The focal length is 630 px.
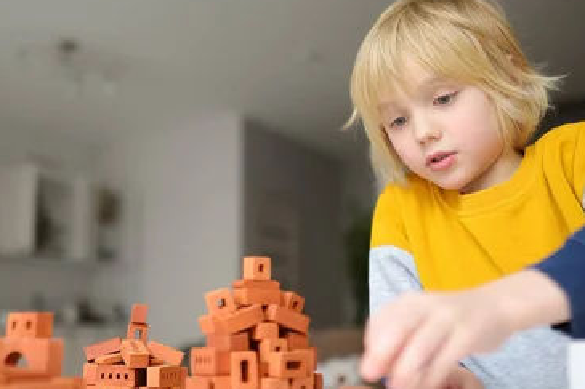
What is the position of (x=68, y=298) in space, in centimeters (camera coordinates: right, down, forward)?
(-184, 85, 508)

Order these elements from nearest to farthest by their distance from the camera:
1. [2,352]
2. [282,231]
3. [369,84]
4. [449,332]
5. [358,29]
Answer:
[449,332] → [2,352] → [369,84] → [358,29] → [282,231]

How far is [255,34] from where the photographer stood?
11.8ft

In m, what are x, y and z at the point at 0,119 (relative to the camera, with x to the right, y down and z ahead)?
(-2.22, -0.57, 4.75)

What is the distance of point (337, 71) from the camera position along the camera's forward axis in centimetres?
412

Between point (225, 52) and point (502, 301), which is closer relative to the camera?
point (502, 301)

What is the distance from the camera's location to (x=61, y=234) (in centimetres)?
486

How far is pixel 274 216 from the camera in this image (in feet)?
17.2

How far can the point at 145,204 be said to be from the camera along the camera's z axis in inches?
211

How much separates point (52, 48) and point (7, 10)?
462mm

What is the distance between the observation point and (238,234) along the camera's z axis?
15.5 ft

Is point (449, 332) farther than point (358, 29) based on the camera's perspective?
No

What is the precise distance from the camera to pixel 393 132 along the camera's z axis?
829 mm

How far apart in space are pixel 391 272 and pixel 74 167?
4.95 meters

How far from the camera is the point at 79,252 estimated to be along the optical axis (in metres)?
4.83

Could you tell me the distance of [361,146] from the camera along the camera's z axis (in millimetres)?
5847

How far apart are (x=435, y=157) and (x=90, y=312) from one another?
15.8ft

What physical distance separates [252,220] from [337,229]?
1562 millimetres

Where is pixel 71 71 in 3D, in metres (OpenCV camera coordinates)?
(-1.39, -0.77, 3.94)

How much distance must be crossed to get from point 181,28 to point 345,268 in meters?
3.22

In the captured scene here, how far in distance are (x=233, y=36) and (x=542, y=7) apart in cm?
164

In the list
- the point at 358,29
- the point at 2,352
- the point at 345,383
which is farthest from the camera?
the point at 358,29

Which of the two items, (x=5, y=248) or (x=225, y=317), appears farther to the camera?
(x=5, y=248)
